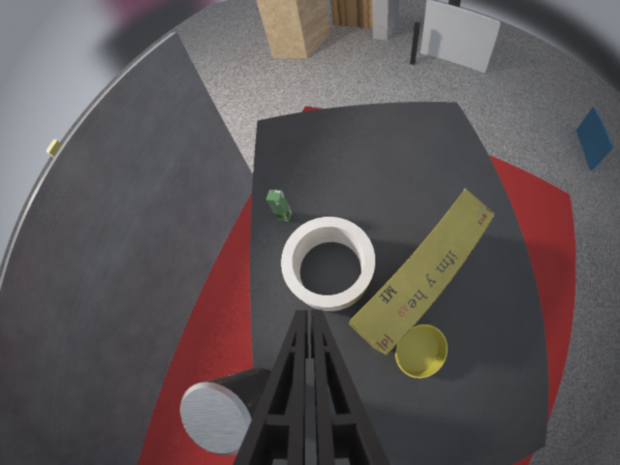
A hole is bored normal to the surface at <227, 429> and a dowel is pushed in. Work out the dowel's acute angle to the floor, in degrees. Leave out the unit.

90

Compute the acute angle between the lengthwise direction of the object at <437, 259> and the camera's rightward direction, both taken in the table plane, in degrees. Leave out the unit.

42

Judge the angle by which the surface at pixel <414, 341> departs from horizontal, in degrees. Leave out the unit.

0

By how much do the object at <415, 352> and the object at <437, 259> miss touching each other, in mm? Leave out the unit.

11

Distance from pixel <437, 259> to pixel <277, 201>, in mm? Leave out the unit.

184

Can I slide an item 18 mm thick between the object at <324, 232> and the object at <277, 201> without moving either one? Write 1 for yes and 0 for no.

1

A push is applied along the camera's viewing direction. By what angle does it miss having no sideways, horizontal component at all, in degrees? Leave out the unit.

24

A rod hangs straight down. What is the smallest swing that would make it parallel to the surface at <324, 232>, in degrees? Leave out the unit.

0

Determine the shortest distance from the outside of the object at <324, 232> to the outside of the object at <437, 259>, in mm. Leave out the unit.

12

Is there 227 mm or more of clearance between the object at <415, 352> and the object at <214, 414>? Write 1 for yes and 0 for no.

0

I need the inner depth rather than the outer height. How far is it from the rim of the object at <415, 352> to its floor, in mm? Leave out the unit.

19

